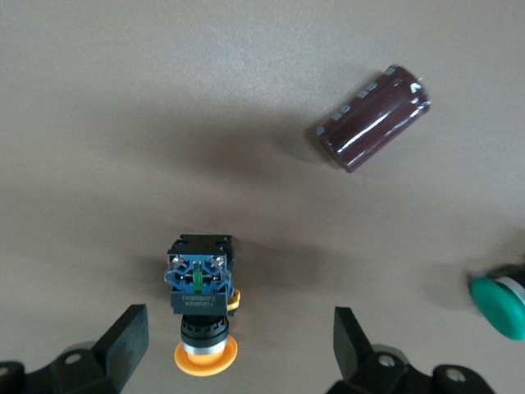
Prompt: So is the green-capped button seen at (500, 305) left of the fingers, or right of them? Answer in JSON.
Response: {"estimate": "right"}

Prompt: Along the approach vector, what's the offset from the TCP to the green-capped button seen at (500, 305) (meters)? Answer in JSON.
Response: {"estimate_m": 0.019}

